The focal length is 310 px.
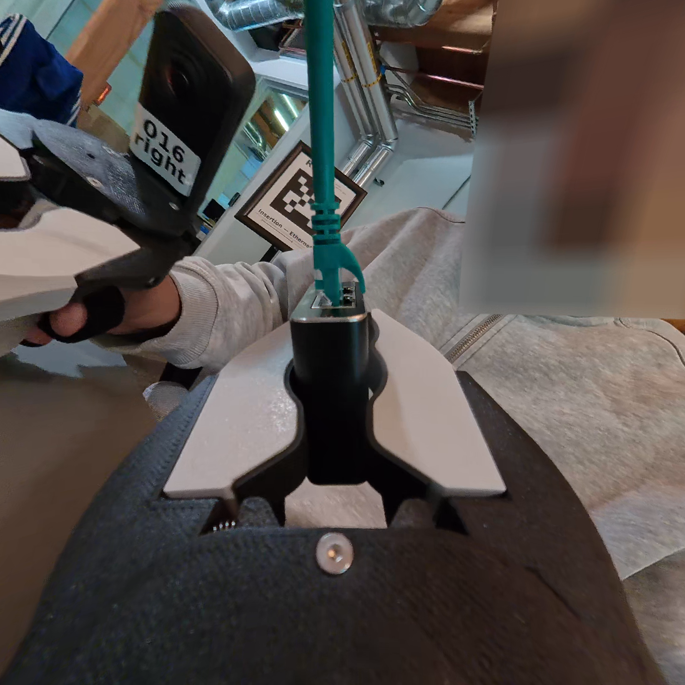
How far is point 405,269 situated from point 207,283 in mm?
202

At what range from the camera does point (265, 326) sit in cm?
37.3

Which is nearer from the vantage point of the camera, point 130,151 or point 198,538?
point 198,538

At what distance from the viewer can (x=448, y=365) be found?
0.10 metres

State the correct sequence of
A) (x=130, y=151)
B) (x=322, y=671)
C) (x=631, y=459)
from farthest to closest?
(x=631, y=459), (x=130, y=151), (x=322, y=671)

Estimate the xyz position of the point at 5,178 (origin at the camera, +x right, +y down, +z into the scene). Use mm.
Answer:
(-127, -62, 115)

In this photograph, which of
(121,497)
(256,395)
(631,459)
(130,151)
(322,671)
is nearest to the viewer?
(322,671)

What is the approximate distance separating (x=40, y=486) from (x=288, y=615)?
166mm

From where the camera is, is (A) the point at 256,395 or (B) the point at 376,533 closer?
(B) the point at 376,533

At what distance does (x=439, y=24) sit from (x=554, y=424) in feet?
10.43

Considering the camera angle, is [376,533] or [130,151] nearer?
[376,533]

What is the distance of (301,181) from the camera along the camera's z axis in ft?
2.91

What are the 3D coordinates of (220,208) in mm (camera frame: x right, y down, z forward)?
(-1667, -1839, 4187)

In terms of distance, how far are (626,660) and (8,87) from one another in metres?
1.99

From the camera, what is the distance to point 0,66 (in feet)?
3.57

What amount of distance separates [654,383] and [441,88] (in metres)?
3.62

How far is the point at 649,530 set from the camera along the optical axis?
7.57 inches

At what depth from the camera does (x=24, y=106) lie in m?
1.26

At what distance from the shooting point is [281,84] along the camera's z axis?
322.8 centimetres

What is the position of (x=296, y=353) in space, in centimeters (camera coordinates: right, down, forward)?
(-1.3, 0.3, 8.8)

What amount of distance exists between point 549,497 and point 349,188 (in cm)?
98.7

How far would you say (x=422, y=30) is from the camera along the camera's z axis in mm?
2331

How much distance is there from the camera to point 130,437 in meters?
0.20
